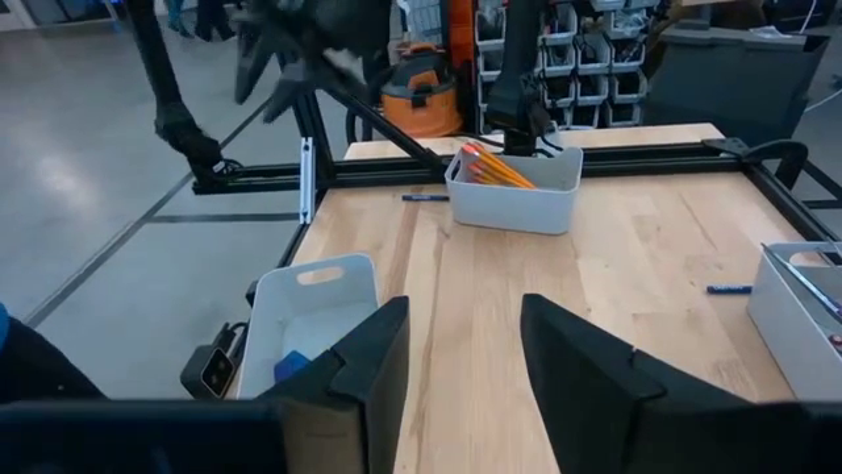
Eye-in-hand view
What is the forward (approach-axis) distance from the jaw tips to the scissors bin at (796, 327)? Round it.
Something like 24 cm.
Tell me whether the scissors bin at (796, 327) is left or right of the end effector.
Right, judging by the image.
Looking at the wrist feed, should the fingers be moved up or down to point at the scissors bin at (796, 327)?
Down.
